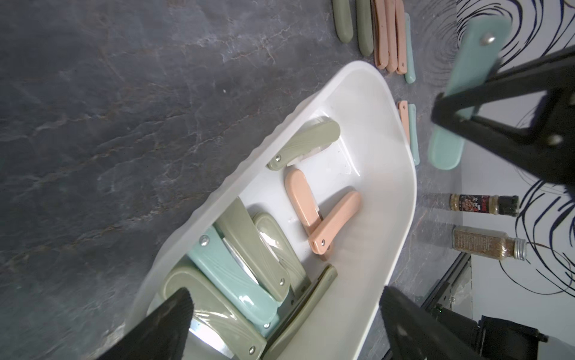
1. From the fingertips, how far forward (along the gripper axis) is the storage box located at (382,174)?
151 millimetres forward.
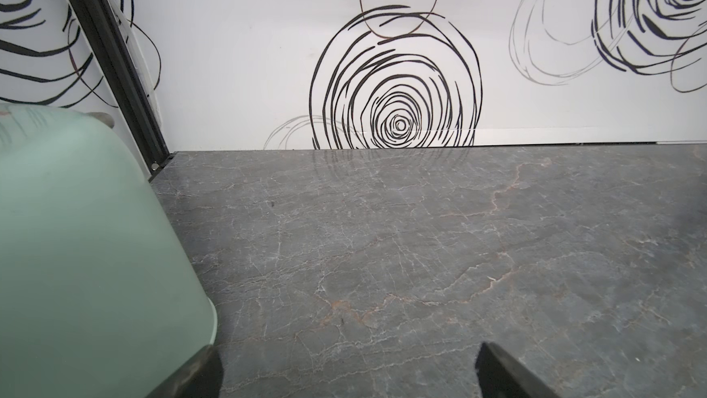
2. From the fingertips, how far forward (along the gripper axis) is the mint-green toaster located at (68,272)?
23 millimetres forward.
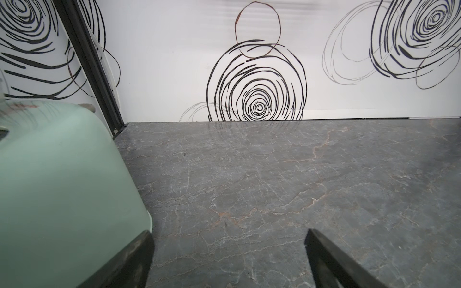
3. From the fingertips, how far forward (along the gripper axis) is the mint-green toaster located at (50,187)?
18 millimetres forward.
